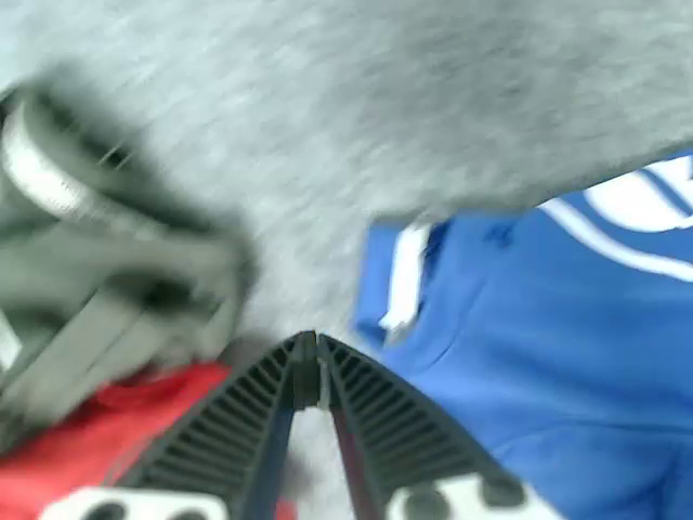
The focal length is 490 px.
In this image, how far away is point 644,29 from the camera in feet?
0.647

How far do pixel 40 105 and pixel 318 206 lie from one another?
0.133 meters

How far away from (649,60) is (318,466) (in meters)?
0.235

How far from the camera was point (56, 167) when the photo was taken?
0.662 feet

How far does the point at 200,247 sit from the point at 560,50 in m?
0.168

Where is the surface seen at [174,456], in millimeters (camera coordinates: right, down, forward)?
(-30, 34, 85)

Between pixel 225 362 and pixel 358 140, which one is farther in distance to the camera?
pixel 225 362

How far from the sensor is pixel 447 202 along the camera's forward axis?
8.56 inches

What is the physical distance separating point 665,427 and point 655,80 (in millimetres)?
151

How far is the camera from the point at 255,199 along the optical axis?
0.740ft

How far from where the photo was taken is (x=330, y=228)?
224 millimetres

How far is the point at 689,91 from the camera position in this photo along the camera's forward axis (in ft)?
0.655

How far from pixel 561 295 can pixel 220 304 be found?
0.490ft

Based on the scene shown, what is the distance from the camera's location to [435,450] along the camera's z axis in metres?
0.086

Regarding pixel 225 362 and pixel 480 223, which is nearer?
pixel 480 223

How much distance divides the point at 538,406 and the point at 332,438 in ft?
0.324

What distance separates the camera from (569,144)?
8.19 inches

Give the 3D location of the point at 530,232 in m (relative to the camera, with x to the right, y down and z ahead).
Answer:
(0.081, -0.013, 0.214)

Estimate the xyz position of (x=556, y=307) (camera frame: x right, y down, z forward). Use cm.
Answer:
(9.4, 2.0, 21.9)

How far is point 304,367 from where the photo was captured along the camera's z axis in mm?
118

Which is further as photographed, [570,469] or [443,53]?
[570,469]
